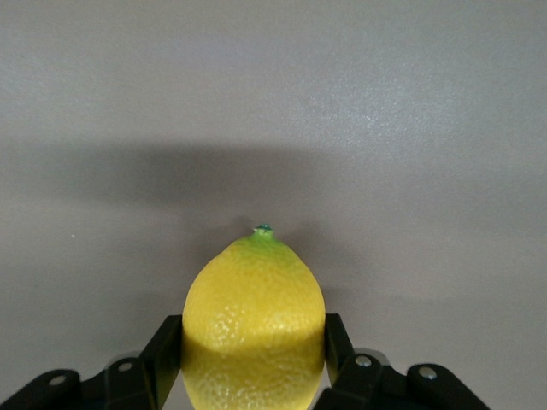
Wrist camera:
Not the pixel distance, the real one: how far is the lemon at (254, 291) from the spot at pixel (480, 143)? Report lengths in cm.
12.2 cm
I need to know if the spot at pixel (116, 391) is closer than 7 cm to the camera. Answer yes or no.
No
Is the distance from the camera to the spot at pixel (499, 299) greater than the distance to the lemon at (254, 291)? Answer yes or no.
Yes
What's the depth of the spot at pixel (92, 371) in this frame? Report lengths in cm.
18.4 cm
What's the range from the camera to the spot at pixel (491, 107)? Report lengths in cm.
14.7 cm
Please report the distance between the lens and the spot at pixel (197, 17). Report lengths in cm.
14.3 cm
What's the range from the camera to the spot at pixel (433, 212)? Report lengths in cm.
15.8 cm
